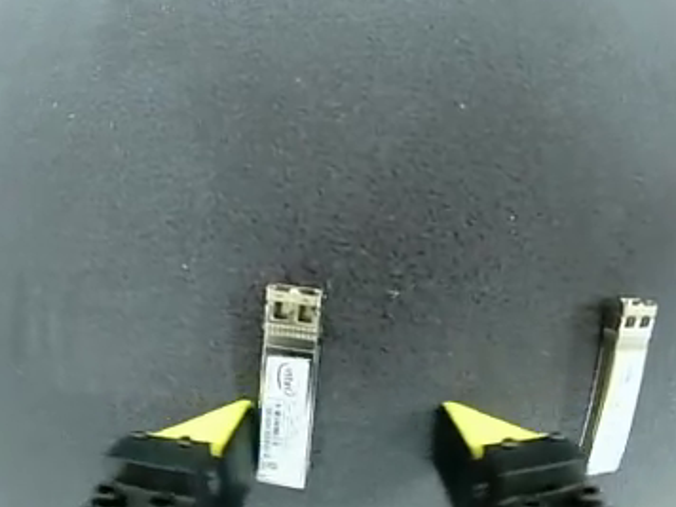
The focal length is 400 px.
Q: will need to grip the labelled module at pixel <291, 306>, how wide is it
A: 1.4 cm
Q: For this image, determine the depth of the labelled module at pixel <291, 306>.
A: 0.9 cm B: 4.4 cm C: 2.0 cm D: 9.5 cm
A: D
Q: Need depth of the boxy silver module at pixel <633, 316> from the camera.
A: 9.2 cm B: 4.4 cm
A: A
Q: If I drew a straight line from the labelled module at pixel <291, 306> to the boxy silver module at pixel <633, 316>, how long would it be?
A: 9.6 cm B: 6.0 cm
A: A
